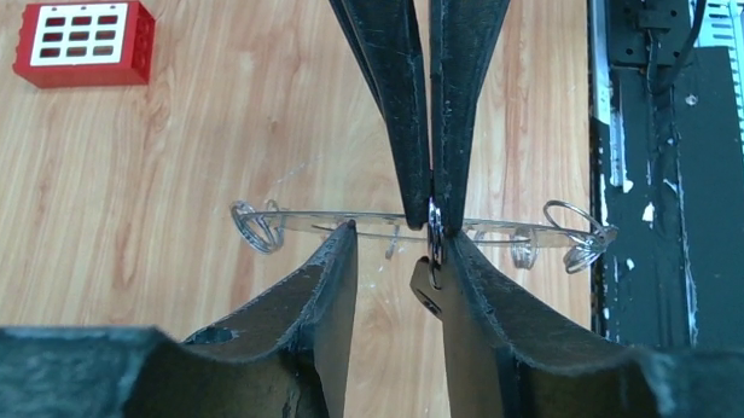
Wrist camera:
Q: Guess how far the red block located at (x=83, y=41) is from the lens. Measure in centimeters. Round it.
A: 42 cm, roughly.
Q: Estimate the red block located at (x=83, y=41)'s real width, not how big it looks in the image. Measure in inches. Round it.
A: Maybe 3 in.
